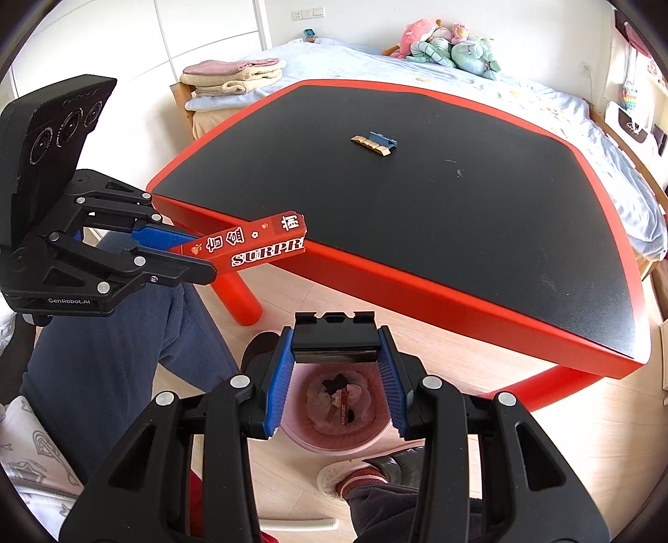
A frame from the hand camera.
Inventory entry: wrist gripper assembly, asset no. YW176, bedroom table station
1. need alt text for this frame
Wrist-camera view of a black gripper over a pink bin beside a red-edged table, with another gripper holding a red wrapper.
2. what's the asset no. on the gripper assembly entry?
The asset number is YW176.
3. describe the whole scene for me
A table with a black top and red edge stands in front of a bed with light blue bedding, folded towels and plush toys. One black gripper holds a red wrapper at the left, while the gripper nearest the camera is over a pink bin on the floor. Parts of people's legs and shoes are visible below, and a small blue and tan item sits on the table.
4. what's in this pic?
A bedroom with a black-topped red table, a bed behind it, and two black grippers, one of them holding a red packet.
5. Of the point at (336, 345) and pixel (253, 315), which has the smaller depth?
The closer one is the point at (336, 345).
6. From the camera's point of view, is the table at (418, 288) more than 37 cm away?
no
